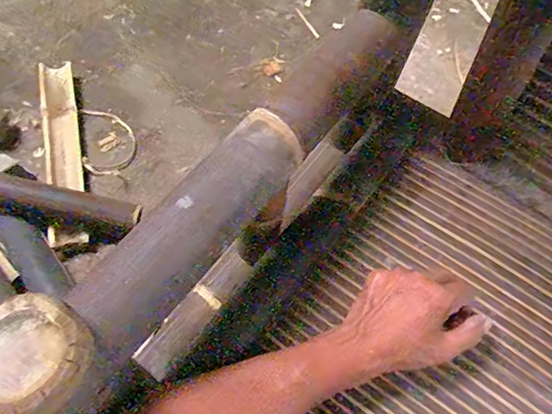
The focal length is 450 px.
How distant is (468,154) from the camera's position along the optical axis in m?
0.541

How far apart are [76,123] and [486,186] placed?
779 millimetres

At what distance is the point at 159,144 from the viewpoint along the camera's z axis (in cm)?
94.9

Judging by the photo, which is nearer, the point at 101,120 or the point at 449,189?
the point at 449,189

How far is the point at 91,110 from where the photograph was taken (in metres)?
0.960

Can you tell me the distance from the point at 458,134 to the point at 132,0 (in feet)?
3.373

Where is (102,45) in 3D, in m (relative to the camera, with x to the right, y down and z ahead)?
(-0.492, -0.460, 1.268)

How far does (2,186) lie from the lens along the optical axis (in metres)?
0.785

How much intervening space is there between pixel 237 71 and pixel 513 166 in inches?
29.26

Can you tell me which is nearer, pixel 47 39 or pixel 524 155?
pixel 524 155

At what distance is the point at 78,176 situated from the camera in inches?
34.26

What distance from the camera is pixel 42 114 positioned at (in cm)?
92.3

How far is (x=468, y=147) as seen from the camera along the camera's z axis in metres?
0.539

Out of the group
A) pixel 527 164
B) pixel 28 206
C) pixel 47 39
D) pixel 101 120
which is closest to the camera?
pixel 527 164

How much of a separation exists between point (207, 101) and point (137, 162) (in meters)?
0.262

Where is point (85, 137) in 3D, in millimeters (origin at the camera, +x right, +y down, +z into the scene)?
(-392, -143, 918)

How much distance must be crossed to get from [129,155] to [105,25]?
0.500 metres

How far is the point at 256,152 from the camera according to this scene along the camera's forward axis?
0.376 metres

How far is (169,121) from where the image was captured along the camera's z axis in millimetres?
1031

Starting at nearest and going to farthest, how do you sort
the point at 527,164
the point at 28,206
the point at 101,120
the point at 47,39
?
the point at 527,164
the point at 28,206
the point at 101,120
the point at 47,39

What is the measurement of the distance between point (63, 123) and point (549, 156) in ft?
2.796

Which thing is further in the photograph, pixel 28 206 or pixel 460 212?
pixel 28 206

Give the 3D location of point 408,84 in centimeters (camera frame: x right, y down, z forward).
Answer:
(32.6, -30.2, 109.5)
